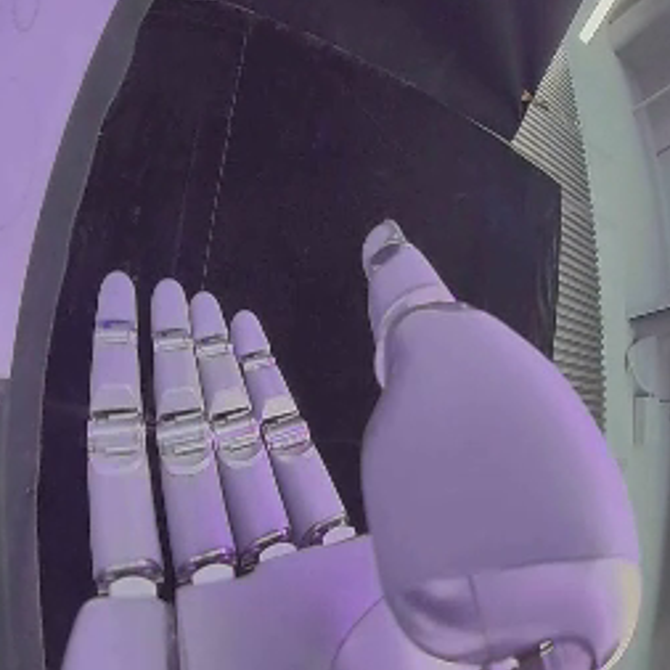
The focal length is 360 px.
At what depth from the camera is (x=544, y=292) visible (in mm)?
1100

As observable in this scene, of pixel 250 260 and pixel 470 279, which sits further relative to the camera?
pixel 470 279

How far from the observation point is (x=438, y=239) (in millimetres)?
933

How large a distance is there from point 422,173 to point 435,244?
16.7 cm

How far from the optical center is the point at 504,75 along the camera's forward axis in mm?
976

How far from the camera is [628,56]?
185.1 cm

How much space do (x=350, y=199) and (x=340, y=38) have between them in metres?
0.40

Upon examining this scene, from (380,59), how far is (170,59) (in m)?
0.58

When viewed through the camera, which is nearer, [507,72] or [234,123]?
[234,123]

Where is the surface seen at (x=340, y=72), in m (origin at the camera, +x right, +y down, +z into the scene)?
(0.007, -0.562, 0.865)

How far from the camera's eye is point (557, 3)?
2.519 ft

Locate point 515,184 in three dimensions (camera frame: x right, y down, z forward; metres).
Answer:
(0.611, -0.416, 1.089)

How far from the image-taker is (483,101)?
1.05m

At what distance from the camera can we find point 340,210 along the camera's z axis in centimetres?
83.3

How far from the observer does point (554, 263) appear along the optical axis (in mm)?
1142

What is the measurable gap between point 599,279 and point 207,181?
1579mm

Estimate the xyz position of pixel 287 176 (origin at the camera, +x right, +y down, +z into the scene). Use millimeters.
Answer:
(-112, -290, 788)

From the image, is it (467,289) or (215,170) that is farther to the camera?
(467,289)

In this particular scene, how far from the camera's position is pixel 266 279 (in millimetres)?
759

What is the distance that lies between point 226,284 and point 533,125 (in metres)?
1.32

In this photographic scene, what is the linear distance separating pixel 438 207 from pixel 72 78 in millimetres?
904
